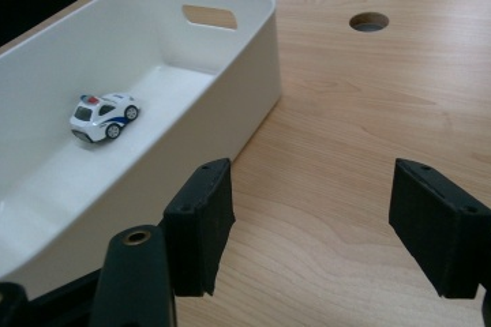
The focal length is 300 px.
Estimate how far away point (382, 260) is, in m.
0.198
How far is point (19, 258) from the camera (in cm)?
23.4
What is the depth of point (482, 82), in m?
0.287
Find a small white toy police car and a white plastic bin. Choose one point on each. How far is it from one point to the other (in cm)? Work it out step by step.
Small white toy police car: pixel (104, 113), depth ≈ 28.8 cm
White plastic bin: pixel (82, 190), depth ≈ 26.9 cm
Difference in the image plane ≈ 7.3 cm
Depth difference = 28.8 - 26.9 = 1.9 cm
Straight-line distance = √(difference in the image plane² + depth difference²) = √(7.3² + 1.9²) = 7.5 cm
